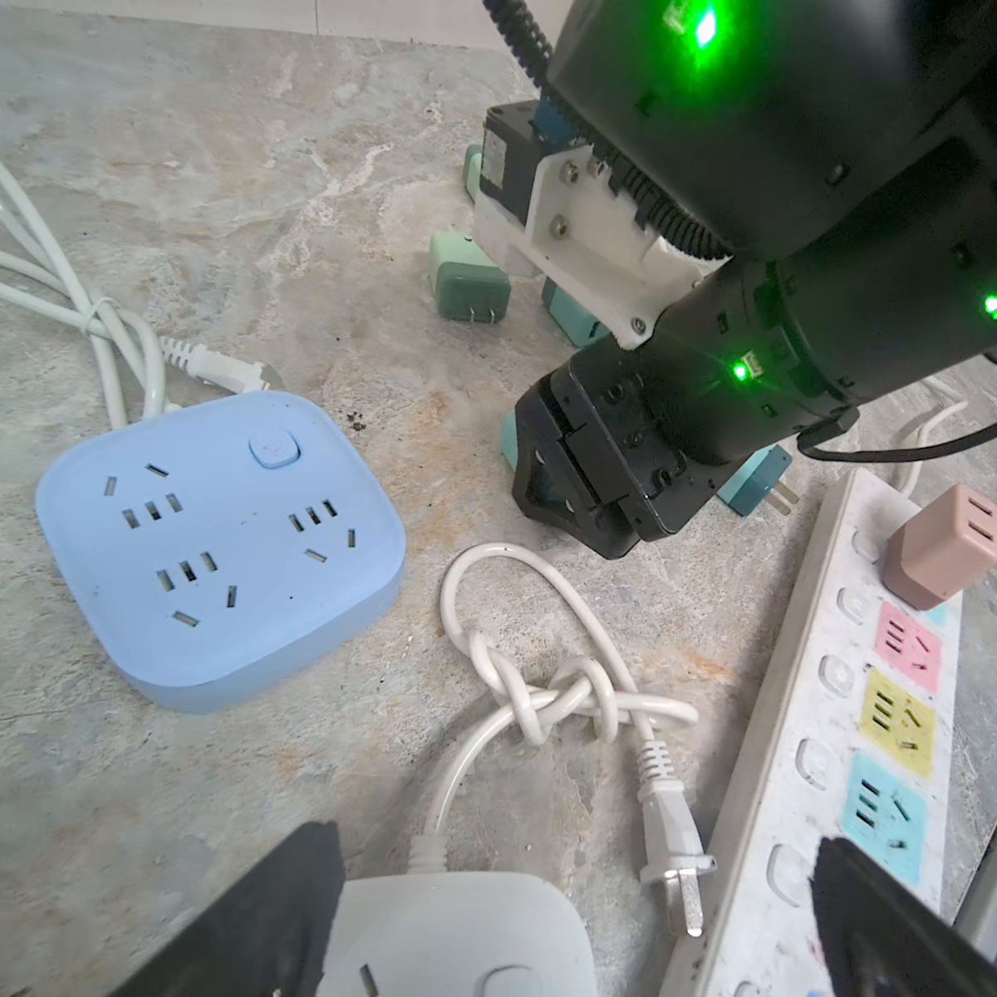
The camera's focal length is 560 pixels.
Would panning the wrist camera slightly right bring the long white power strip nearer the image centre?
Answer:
yes
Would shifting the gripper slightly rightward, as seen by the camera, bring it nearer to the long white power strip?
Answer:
yes
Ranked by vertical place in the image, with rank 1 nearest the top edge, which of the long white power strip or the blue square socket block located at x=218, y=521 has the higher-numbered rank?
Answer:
the long white power strip
